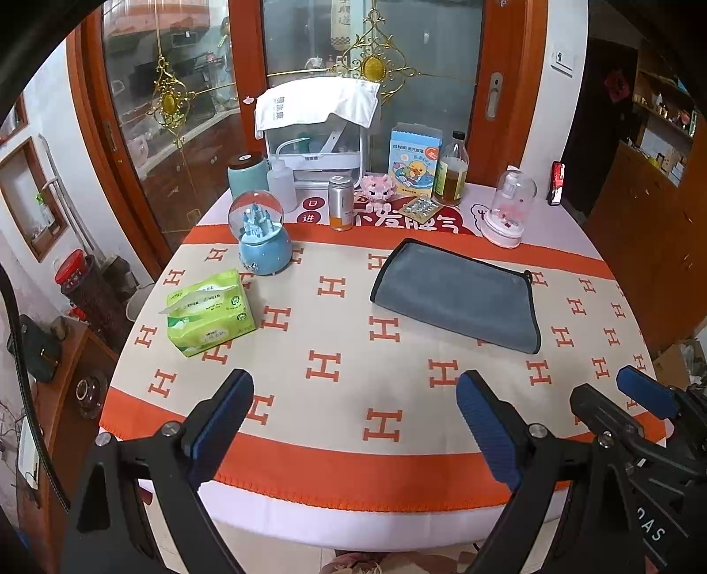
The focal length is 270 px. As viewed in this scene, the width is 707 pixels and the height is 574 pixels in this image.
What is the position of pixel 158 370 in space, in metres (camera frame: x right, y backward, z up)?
(-0.324, -0.363, -0.121)

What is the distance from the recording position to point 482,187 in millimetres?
748

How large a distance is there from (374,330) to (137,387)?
1.382 feet

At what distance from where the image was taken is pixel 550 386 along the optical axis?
0.342 m

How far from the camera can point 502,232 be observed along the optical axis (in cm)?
53.0

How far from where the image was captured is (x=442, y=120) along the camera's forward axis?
2.167 feet

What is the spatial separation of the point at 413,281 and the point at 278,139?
491 millimetres

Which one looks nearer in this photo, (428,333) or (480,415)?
(480,415)

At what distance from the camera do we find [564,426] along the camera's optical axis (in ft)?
0.969

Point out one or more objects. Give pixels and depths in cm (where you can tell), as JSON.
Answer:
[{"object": "table", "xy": [336, 477], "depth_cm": 28.2}, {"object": "grey towel", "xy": [458, 295], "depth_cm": 45.1}, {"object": "white appliance", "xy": [318, 133], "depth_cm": 57.7}, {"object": "green tissue pack", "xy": [208, 314], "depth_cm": 36.3}, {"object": "blue snow globe", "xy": [263, 234], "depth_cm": 44.8}, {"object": "glass dome", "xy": [508, 212]}]

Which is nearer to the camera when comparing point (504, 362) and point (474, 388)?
point (474, 388)

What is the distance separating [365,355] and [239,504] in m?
0.279

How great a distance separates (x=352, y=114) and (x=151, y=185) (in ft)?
3.208

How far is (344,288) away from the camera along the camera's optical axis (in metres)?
0.475

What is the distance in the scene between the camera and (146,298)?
1.226 m

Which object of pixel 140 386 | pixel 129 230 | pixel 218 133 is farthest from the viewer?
pixel 129 230

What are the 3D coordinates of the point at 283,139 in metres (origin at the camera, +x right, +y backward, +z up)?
(-0.173, -0.591, 0.404)

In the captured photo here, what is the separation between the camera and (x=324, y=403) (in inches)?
13.61
